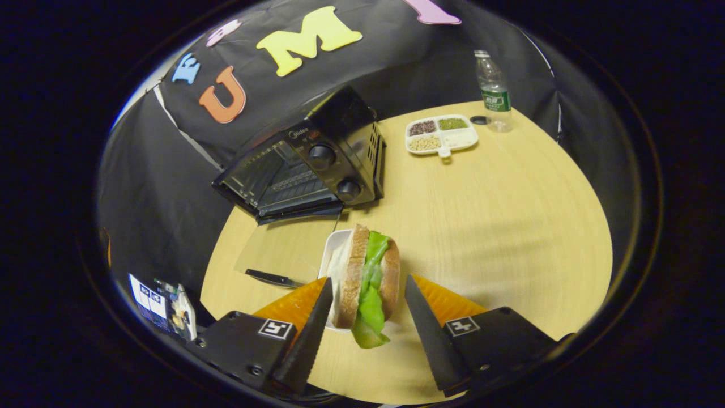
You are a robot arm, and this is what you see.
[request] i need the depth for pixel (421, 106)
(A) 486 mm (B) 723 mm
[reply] (A)
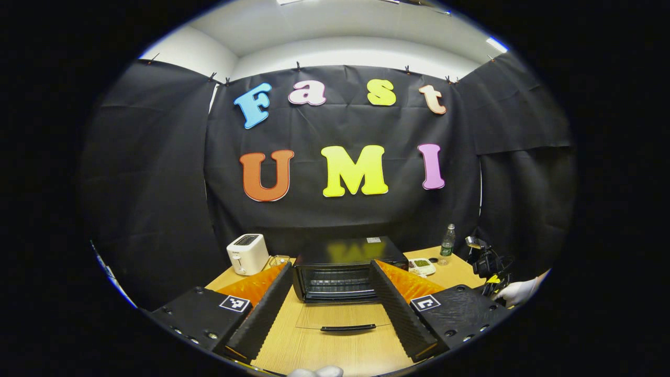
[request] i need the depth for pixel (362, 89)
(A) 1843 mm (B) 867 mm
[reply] (B)
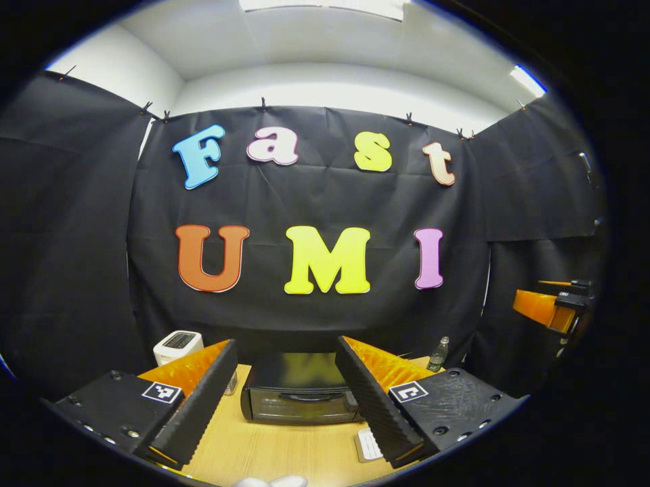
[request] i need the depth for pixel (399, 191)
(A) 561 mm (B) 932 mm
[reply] (B)
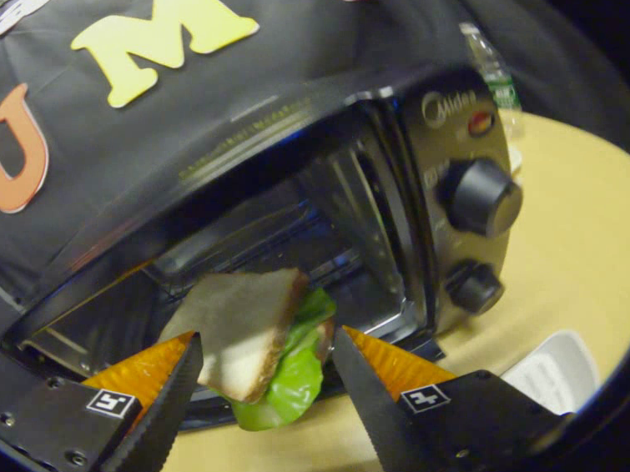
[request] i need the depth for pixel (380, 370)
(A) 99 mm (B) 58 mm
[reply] (A)
